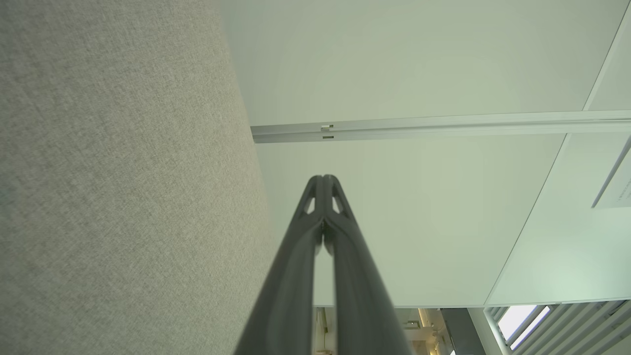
Q1. Tell which is farther away: the spot at column 51, row 102 or the spot at column 585, row 210. Answer in a sentence.
A1. Of the two, the spot at column 51, row 102 and the spot at column 585, row 210, the farther is the spot at column 585, row 210.

Q2. Please tell me the depth of the spot at column 417, row 93 as seen from the camera. Answer in a sentence.
A2. The photo places the spot at column 417, row 93 at a depth of 65.8 centimetres.

Q3. Depth reading at the spot at column 244, row 53? Answer in a sentence.
A3. The scene depth at the spot at column 244, row 53 is 62.7 centimetres.

Q4. camera to the spot at column 425, row 293 distance pls
Answer in a sentence.
A4. In this image, the depth of the spot at column 425, row 293 is roughly 114.4 centimetres.

